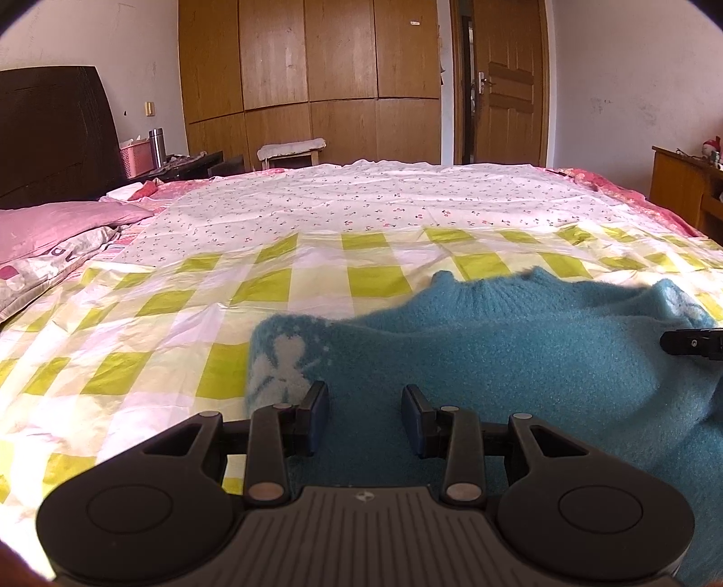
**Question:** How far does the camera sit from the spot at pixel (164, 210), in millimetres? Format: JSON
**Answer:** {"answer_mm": 732}

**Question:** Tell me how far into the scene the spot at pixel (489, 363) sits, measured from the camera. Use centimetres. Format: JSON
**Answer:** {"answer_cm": 18.1}

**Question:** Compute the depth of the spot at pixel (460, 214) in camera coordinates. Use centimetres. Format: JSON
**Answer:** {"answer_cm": 51.6}

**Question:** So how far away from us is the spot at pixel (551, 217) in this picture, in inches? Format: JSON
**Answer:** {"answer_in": 20.4}

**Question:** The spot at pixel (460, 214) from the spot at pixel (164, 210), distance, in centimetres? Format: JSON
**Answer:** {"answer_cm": 71.4}

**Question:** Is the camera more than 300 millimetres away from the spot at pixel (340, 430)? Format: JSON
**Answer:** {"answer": false}

